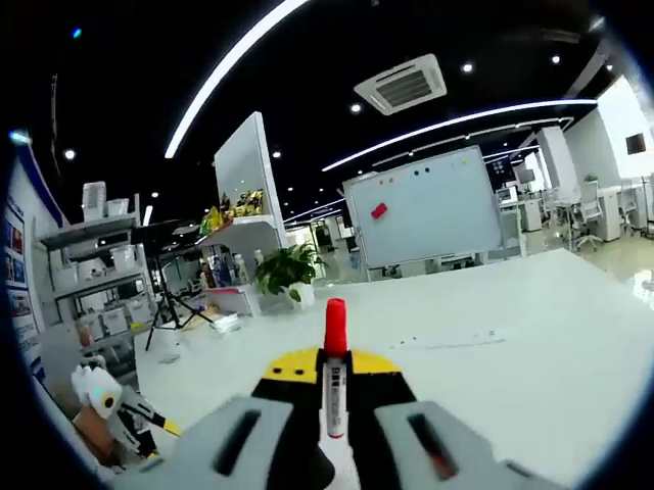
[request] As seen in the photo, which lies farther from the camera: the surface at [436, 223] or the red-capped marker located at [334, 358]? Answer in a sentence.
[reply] Between the surface at [436, 223] and the red-capped marker located at [334, 358], the object deeper in the scene is the surface at [436, 223].
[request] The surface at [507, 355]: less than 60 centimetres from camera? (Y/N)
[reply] Y
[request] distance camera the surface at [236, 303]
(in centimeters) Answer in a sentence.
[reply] The distance from the camera to the surface at [236, 303] is 111.2 centimetres.
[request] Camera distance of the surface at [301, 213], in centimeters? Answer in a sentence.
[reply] The camera depth at the surface at [301, 213] is 577.2 centimetres.
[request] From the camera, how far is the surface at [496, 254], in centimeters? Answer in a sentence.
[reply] The surface at [496, 254] sits 166.6 centimetres from the camera.
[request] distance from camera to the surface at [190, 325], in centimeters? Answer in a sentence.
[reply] From the lens, the surface at [190, 325] is about 103.4 centimetres away.
